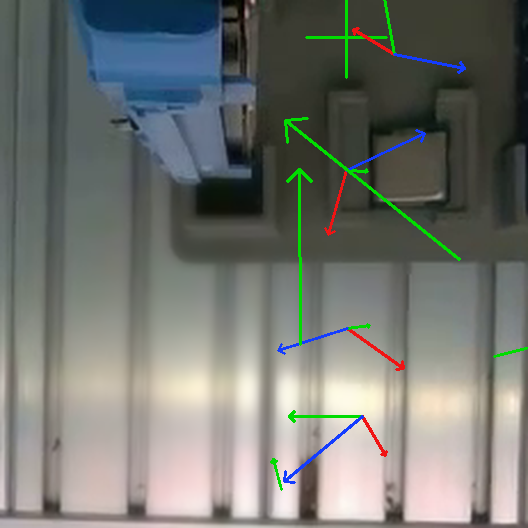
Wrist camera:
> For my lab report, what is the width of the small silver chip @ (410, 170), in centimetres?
3.2 cm
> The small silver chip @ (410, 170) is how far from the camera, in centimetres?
39.9 cm
